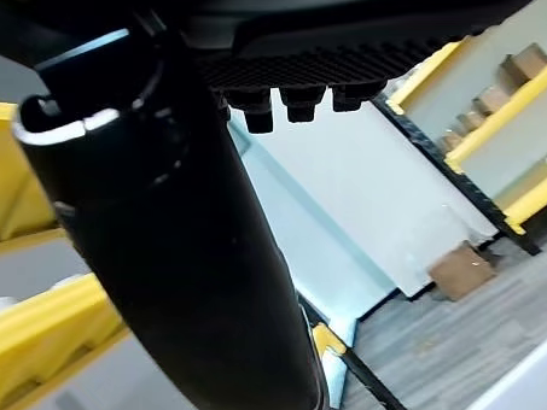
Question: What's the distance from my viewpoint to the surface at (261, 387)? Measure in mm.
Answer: About 83 mm.

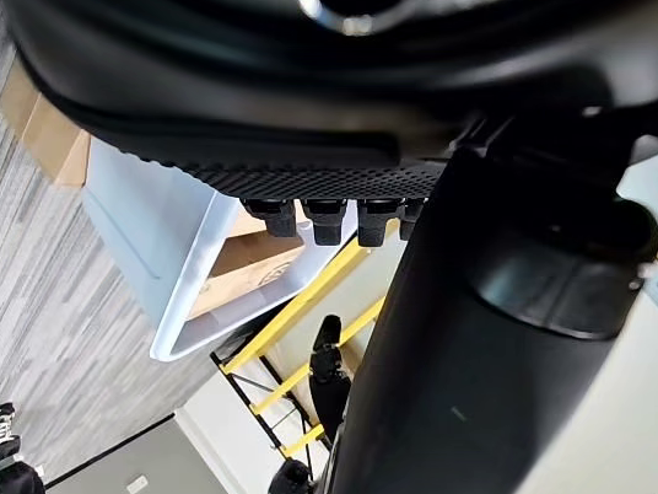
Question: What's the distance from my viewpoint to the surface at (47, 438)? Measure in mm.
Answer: About 1860 mm.

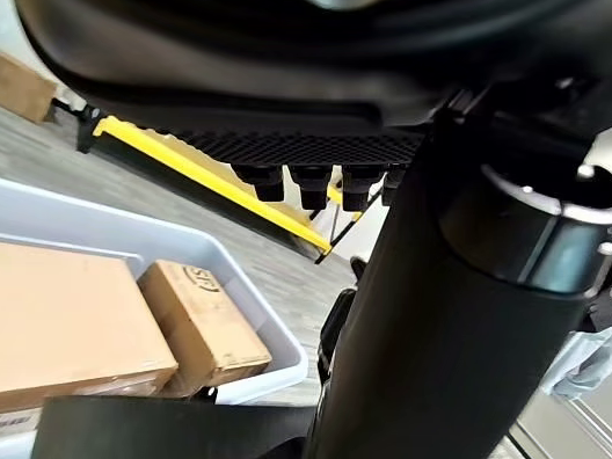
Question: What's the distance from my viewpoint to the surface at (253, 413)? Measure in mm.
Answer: About 150 mm.

